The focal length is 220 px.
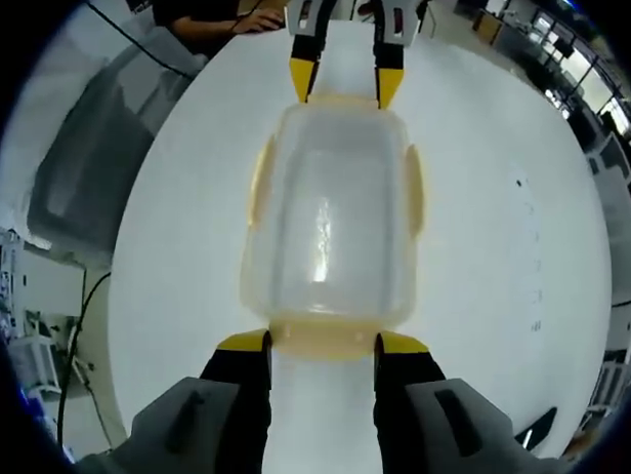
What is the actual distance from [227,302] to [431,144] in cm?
29.5

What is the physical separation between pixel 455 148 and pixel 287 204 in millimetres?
230

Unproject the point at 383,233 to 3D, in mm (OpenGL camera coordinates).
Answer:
(60, 3, -185)

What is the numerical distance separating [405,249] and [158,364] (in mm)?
306

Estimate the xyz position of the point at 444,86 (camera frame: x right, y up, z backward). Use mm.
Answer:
(226, 268, -266)

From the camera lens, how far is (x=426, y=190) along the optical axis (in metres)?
0.212

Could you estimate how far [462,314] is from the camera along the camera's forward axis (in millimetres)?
175

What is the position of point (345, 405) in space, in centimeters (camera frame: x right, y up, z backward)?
(2.8, -16.0, -15.9)

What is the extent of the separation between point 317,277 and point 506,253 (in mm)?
230

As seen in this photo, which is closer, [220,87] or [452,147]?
[452,147]

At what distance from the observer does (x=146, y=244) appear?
0.212m

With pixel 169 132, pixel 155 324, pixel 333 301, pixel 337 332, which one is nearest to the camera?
pixel 337 332

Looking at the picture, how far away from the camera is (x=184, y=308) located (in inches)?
7.50

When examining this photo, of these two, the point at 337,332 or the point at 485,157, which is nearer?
the point at 337,332

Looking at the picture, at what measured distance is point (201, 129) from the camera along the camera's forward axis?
25.3 cm

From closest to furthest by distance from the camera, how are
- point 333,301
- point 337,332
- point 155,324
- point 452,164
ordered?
point 337,332, point 333,301, point 155,324, point 452,164

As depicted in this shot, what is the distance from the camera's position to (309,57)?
13.3 cm

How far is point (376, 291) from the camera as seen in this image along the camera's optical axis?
0.551 feet

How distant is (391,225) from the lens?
0.189 m

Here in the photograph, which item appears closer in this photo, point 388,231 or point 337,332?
point 337,332

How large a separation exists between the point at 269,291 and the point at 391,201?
14.1 centimetres

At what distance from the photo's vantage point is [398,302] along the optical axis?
0.181 m

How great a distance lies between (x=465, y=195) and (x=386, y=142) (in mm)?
113
